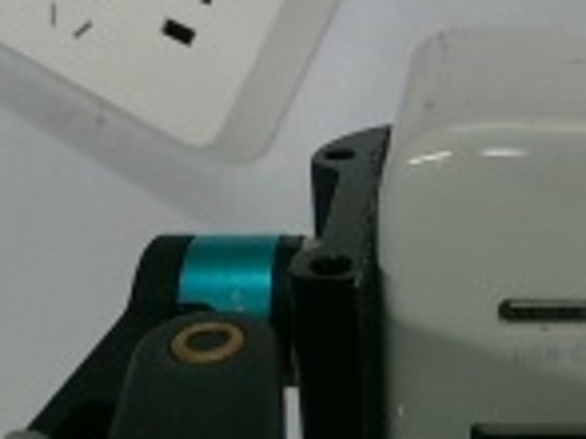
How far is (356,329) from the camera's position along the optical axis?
0.079m

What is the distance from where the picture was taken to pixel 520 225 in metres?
0.075

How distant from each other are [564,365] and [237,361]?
0.031 metres

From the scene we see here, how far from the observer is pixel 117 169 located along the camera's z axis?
311mm

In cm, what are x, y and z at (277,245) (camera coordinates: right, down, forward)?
(-0.1, 0.2, 8.9)

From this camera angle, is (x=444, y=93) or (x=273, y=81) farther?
(x=273, y=81)

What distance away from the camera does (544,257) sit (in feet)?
0.249

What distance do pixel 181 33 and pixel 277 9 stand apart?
0.033 m

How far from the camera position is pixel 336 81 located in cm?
27.6

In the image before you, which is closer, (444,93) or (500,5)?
(444,93)

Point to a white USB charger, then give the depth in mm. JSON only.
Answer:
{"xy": [548, 309], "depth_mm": 78}

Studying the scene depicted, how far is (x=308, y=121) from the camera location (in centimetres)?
27.9

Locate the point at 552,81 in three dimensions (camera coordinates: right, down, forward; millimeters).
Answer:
(26, -14, 84)

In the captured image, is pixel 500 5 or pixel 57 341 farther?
pixel 57 341

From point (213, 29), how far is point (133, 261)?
0.284 ft

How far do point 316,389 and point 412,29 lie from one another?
0.202 meters

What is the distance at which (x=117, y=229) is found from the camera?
30.9 cm

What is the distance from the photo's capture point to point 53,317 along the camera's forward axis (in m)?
0.317
